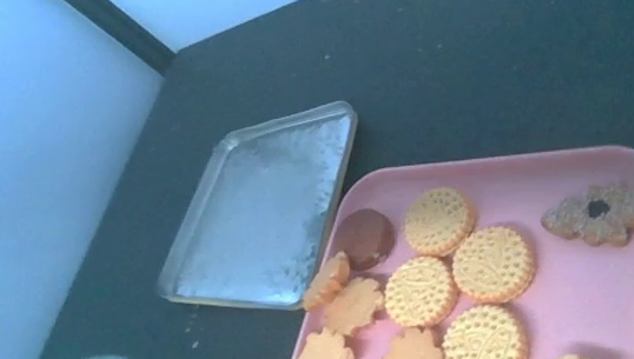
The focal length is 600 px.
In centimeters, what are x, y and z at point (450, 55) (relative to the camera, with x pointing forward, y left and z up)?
(47.8, -10.6, 9.8)

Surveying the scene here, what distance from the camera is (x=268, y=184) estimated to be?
53.8 centimetres

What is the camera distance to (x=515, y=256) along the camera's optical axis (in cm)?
33.8

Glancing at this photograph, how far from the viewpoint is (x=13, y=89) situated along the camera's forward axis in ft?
2.447

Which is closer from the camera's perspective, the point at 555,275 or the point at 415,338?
the point at 555,275

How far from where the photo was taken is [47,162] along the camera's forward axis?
0.772 meters

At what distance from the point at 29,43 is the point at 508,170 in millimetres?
652

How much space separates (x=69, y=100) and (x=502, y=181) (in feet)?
2.057

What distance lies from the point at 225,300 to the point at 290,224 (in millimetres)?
83

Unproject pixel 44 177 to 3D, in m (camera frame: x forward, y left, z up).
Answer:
(0.766, 0.353, 0.003)

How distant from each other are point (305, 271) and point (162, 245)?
225mm

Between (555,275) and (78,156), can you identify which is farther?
(78,156)

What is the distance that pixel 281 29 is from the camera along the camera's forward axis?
69.2 centimetres

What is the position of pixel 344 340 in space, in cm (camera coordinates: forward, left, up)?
(38.1, -1.8, -10.2)

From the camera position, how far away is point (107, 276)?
25.95 inches

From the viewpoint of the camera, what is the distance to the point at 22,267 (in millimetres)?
735

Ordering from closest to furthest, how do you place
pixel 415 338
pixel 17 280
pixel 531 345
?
pixel 531 345 < pixel 415 338 < pixel 17 280

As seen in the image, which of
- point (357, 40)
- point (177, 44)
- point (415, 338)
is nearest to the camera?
point (415, 338)

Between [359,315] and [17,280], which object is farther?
[17,280]

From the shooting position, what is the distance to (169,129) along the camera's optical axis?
749 millimetres

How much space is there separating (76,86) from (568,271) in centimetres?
69.5

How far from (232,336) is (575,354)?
266 millimetres

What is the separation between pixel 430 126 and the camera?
1.484 feet
